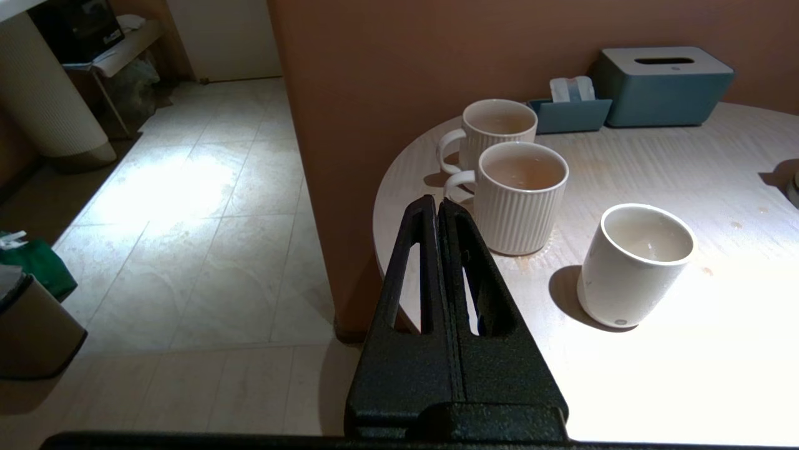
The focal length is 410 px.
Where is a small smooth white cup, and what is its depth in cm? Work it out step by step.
Location: (495, 110)
Endpoints: (436, 153), (531, 109)
Size in the image = √((531 - 436)² + (153 - 109)²) = 105 px
True size ≈ 13.9 cm
Depth = focal length · true size / size in the image = 410 · 13.9 / 105 = 54.3 cm
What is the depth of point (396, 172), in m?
0.59
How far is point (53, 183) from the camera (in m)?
1.82
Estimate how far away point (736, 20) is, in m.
0.67
